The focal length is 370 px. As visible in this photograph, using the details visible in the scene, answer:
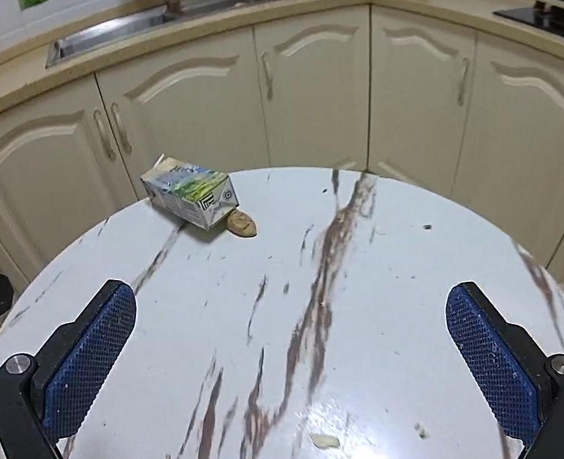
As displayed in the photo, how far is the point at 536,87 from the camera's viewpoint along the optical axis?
2.327ft

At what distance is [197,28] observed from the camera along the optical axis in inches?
31.69

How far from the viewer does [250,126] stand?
1065 mm

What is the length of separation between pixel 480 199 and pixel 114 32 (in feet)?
4.12

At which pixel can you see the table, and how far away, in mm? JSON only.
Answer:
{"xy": [383, 274], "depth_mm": 338}

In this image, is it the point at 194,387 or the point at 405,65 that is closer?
the point at 194,387

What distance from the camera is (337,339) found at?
295 millimetres

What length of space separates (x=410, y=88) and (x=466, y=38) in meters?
0.28

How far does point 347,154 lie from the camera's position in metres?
1.37

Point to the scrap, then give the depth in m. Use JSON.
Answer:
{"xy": [242, 224], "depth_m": 0.388}

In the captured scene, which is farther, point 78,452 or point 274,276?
point 274,276

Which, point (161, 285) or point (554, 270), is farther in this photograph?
point (554, 270)

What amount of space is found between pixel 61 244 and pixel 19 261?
0.491 ft

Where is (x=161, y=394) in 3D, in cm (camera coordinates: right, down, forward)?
(-9.7, 13.5, 27.0)

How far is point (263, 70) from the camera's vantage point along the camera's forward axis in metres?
0.98

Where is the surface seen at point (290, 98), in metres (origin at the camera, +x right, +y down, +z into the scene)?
(0.025, -0.397, 1.084)

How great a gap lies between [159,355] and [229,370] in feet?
0.21

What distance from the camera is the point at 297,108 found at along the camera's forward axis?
3.661 ft

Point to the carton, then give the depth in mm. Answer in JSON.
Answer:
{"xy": [191, 199], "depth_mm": 363}

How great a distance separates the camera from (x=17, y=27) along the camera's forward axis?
0.94m

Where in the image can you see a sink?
(172, 15)
